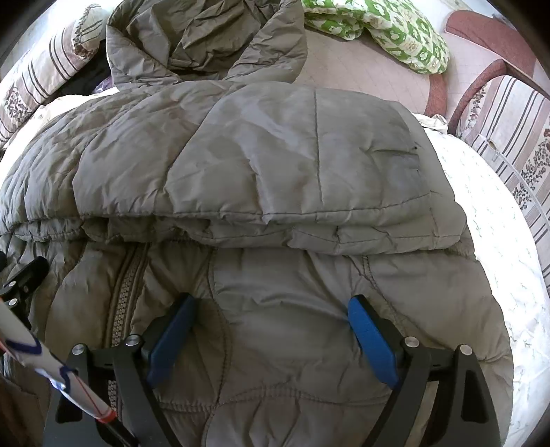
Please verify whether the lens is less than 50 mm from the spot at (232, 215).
nope
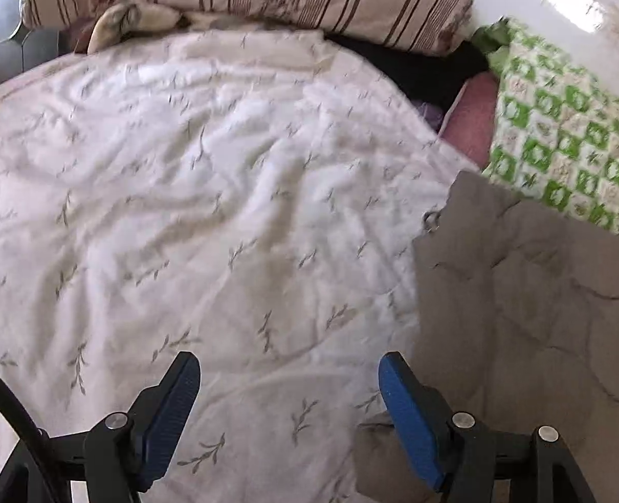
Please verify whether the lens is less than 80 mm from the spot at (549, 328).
nope
